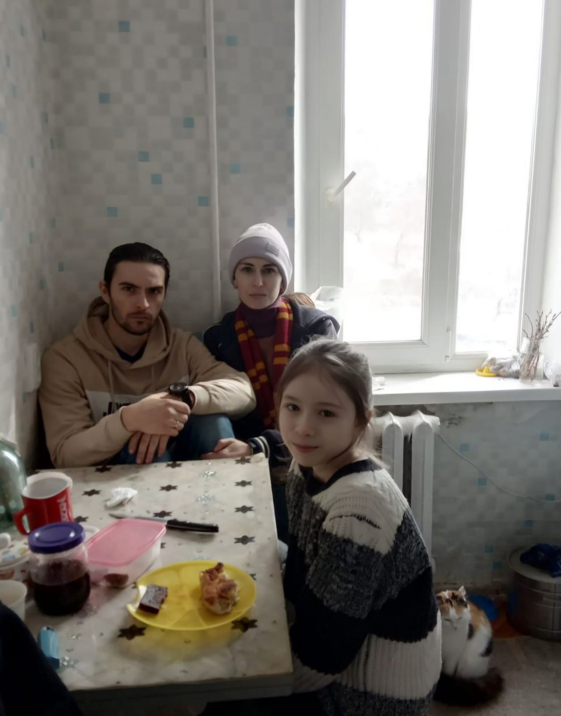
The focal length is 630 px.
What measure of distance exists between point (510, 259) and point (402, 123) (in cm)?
64

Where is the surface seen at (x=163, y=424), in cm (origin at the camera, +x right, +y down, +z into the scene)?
(-28, 16, 151)

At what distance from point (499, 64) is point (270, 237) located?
1.09 m

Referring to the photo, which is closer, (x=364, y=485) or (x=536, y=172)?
(x=364, y=485)

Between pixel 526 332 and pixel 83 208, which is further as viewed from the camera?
pixel 526 332

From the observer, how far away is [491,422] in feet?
7.29

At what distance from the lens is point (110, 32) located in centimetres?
183

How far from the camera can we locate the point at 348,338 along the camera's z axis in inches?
93.1

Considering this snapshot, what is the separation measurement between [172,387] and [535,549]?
1.41 metres

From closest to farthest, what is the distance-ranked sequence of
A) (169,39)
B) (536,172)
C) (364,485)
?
(364,485) < (169,39) < (536,172)

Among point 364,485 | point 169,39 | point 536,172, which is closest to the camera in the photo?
point 364,485

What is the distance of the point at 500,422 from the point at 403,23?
4.67 feet

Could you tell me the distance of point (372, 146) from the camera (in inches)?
87.4

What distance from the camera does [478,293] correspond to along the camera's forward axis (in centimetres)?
235

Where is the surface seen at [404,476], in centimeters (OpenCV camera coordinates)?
(42, 40, 212)

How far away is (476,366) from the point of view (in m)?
2.38

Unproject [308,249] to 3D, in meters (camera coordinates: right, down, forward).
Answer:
(0.10, -0.39, 2.29)

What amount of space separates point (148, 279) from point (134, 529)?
2.75 feet

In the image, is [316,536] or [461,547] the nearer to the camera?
[316,536]

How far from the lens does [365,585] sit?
0.96m

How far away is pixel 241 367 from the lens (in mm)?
1903

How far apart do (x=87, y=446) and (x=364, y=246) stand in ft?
4.13

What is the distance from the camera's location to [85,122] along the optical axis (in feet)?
6.14
